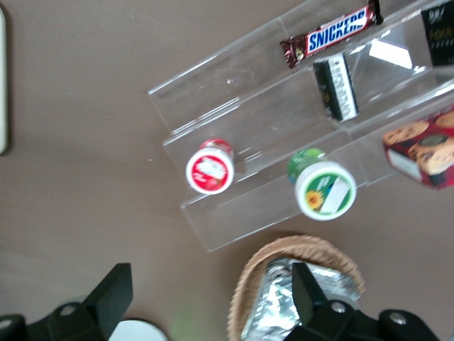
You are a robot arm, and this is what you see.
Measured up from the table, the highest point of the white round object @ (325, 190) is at 23.4 centimeters.
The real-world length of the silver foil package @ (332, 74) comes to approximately 7.6 centimeters.
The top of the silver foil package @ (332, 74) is 14.4 centimeters above the table.
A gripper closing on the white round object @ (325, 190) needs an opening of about 5.6 centimeters.
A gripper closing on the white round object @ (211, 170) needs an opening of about 5.6 centimeters.
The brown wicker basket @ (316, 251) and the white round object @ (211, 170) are 29.8 centimeters apart.
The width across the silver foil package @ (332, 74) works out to 3.5 centimeters.
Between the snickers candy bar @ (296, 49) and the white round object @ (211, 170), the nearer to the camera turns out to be the white round object.
